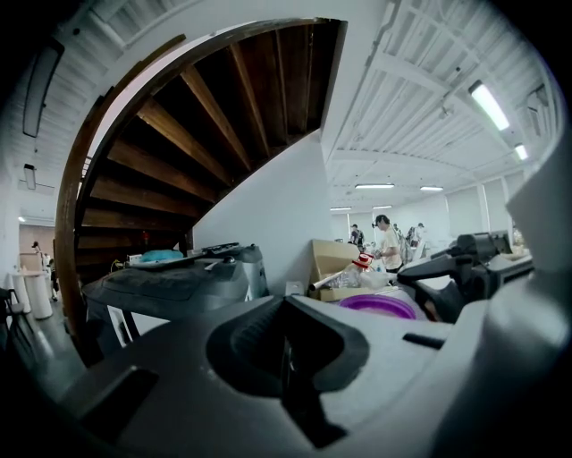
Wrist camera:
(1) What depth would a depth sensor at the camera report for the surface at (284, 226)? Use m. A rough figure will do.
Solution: 1.5
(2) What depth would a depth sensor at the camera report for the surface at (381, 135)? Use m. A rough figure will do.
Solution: 1.6
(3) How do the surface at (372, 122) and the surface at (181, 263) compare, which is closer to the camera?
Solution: surface at (181, 263)
